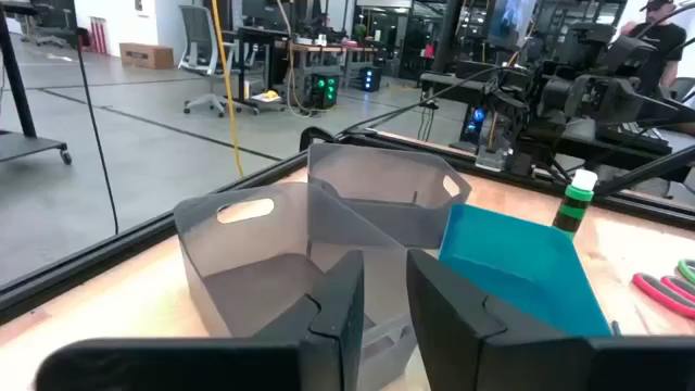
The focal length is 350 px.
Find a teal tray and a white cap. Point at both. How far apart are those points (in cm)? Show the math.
Teal tray: pixel (513, 254), depth ≈ 40.6 cm
White cap: pixel (584, 178), depth ≈ 40.0 cm
Gap across the image ≈ 11.9 cm
Depth gap = 40.6 - 40.0 = 0.6 cm
Straight-line distance = √(gap across the image² + depth gap²) = √(11.9² + 0.6²) = 11.9 cm
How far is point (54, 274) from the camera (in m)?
0.293
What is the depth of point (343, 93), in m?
5.736
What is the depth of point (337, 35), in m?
4.972
